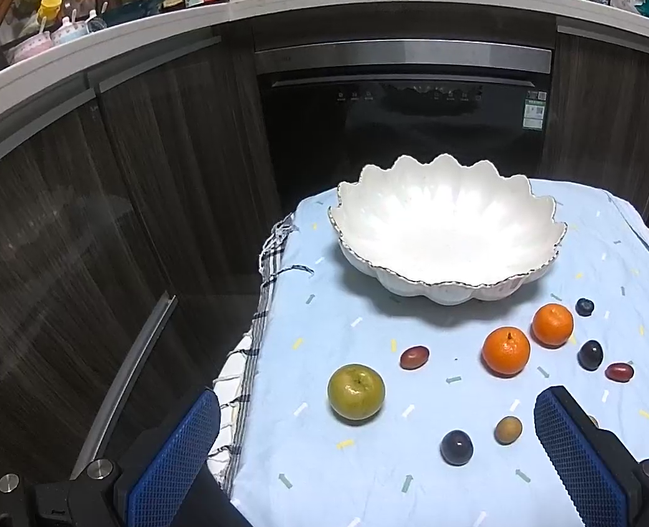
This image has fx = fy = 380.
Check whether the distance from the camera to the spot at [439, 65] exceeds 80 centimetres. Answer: No.
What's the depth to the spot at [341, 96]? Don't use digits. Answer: Seventy-one centimetres.
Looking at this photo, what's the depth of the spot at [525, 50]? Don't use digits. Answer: Fifty-six centimetres.
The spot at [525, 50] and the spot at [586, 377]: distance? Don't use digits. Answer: Fifty-nine centimetres.
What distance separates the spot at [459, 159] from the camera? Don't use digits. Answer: Seventy-five centimetres.
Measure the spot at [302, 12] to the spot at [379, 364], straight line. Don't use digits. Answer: Sixty-three centimetres.
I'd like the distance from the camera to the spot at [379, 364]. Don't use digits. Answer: Thirty-five centimetres.
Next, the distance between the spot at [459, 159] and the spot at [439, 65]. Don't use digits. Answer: Twenty-one centimetres.
